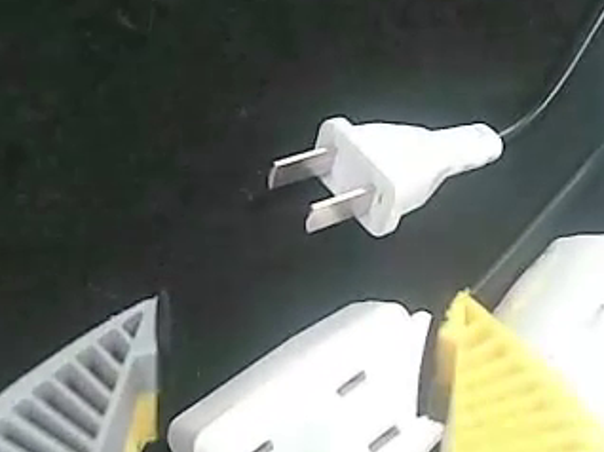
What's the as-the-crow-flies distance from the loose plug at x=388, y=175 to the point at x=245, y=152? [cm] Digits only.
2.7
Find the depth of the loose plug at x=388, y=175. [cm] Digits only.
15.6
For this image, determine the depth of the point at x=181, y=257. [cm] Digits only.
15.8
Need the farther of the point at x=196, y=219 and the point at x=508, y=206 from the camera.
point at x=508, y=206
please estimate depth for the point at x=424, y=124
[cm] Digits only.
17.7
